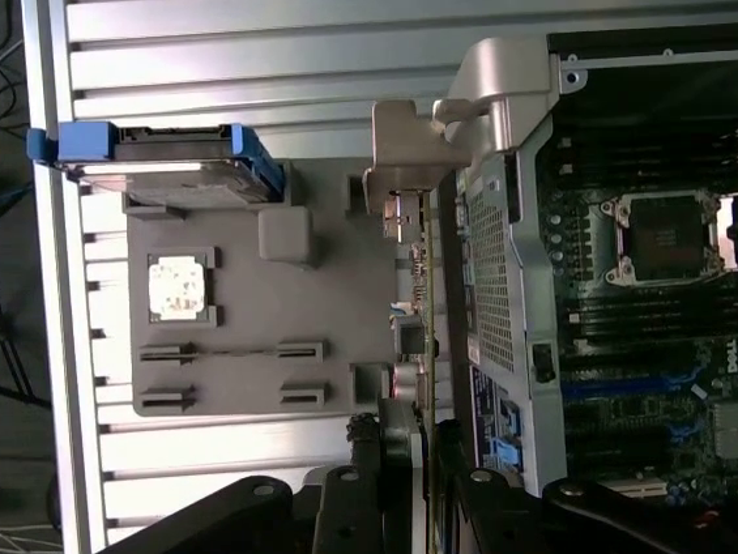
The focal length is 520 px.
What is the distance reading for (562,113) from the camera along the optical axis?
14.51 inches

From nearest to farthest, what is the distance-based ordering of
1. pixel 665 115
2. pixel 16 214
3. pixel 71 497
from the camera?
pixel 665 115
pixel 71 497
pixel 16 214

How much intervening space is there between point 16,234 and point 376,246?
3.890 feet

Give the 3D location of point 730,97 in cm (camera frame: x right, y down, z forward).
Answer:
(24.5, -12.1, 34.2)

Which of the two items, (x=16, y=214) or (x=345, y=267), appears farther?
(x=16, y=214)

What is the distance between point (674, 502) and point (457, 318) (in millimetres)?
231

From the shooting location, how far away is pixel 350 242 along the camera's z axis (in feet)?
1.392

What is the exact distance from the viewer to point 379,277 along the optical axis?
424 millimetres

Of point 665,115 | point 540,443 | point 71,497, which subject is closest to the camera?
point 540,443

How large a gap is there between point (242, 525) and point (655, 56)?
11.33 inches

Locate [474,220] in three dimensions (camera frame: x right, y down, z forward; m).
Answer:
(0.073, -0.039, 0.355)

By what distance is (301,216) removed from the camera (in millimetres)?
284

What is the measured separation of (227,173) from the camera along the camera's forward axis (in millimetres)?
297

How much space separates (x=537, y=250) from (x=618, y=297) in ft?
0.594

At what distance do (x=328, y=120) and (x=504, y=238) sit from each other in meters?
0.215

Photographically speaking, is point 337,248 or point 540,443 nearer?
point 540,443

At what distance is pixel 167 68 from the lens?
0.433m

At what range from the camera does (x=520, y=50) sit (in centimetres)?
26.0

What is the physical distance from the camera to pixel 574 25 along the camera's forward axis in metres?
0.431

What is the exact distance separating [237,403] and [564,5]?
430 millimetres

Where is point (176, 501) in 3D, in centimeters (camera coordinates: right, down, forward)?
(-16.2, 18.9, 42.9)

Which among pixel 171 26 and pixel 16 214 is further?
pixel 16 214

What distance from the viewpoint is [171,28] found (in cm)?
43.3
